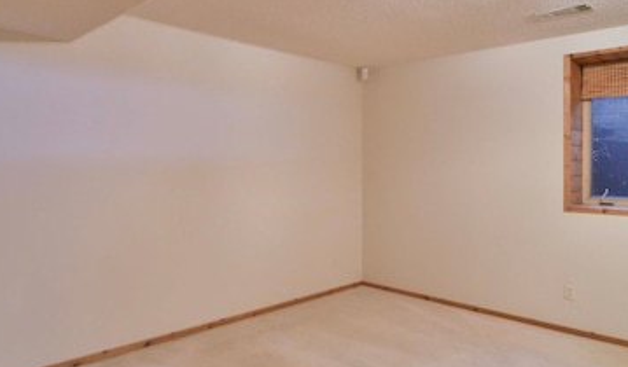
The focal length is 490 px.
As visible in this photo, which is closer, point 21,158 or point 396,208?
point 21,158

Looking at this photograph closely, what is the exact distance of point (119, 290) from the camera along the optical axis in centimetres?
339

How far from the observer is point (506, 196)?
4200 millimetres

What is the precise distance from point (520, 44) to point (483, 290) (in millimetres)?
2133

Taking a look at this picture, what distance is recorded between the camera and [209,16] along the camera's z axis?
11.1 feet

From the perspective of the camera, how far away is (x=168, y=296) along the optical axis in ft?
12.0

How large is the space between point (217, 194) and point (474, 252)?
2.35m

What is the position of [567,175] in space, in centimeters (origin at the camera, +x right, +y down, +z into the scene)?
(201, -6, 386)

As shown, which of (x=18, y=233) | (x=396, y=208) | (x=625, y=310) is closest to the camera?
(x=18, y=233)

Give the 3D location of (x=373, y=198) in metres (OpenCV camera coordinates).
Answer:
(0.64, 0.17, 5.23)

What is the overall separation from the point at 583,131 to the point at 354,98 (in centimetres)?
221

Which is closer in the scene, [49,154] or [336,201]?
[49,154]

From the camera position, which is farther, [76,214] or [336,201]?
[336,201]

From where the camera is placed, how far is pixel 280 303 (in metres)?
4.50

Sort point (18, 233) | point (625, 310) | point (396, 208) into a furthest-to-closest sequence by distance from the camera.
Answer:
1. point (396, 208)
2. point (625, 310)
3. point (18, 233)

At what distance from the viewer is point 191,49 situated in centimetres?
379

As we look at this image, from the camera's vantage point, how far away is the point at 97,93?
3.28 metres

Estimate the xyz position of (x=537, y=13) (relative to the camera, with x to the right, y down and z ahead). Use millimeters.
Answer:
(1482, -1121, 3292)

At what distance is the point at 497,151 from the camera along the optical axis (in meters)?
4.25

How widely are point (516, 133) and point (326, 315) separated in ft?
7.41

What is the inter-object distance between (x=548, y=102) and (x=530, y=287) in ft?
5.01

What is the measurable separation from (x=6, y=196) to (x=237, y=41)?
209cm

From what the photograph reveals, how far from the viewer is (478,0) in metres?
3.06
